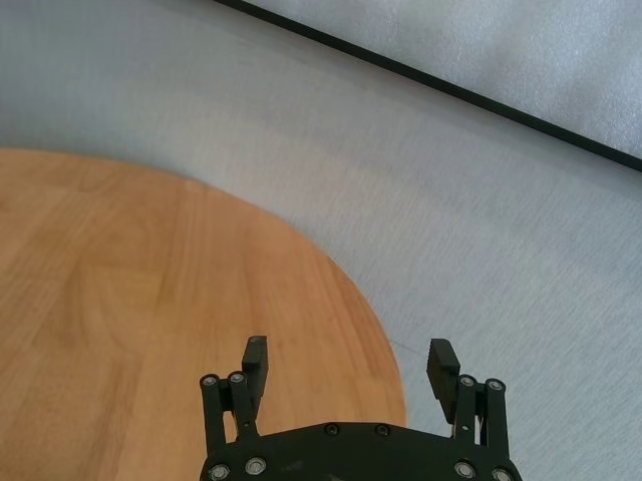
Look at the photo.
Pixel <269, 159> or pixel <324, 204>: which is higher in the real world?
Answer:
pixel <269, 159>
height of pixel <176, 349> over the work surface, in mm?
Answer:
approx. 0 millimetres
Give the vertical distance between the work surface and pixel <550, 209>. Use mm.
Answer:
approx. 160 millimetres
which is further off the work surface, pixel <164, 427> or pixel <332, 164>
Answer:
pixel <332, 164>
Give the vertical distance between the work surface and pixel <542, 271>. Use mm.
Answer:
approx. 83 millimetres
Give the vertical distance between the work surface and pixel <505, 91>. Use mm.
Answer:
approx. 260 millimetres
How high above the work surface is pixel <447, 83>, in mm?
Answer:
approx. 246 millimetres
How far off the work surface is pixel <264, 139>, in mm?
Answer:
approx. 98 millimetres
